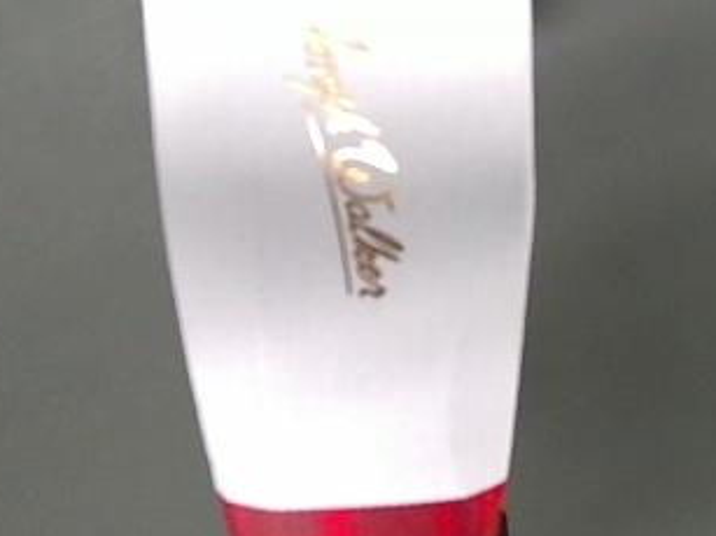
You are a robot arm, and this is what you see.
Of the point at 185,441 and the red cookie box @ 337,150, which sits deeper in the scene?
the point at 185,441
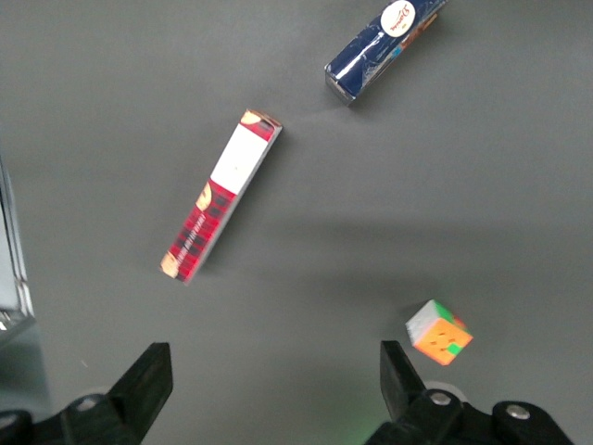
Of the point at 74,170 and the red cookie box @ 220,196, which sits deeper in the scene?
the point at 74,170
